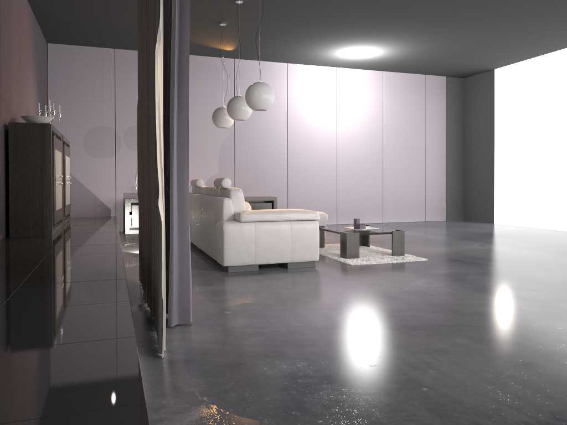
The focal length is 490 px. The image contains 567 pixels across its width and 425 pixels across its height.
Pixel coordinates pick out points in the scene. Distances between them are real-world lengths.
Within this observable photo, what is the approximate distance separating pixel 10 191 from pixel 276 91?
5313 mm

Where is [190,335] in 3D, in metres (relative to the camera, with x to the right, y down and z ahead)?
(-0.49, 0.78, 2.59)

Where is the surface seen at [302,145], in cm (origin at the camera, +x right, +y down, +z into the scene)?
(36, -79, 912)

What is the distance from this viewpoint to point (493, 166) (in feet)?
31.4

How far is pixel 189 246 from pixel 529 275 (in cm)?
308

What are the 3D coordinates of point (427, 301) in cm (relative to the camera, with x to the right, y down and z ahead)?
(97, 77, 332)

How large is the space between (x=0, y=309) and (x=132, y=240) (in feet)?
16.2

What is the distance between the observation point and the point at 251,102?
16.4ft

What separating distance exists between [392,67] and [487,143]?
8.06 feet

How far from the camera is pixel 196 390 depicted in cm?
190

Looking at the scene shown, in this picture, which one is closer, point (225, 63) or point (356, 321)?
point (356, 321)

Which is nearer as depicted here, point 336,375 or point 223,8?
point 336,375

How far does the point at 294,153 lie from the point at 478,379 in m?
7.24

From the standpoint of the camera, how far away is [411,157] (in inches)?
390

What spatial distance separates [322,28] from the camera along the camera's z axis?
698 cm

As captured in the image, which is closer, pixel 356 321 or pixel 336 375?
pixel 336 375

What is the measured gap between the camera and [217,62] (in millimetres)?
8579

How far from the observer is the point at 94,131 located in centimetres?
792

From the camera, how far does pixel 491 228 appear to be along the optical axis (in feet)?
28.1

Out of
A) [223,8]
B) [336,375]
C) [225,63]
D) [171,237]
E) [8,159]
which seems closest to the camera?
[336,375]

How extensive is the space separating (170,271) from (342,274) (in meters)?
2.00

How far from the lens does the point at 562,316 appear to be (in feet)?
9.63

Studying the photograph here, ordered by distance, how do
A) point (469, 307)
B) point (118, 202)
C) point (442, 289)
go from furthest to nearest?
point (118, 202) > point (442, 289) > point (469, 307)
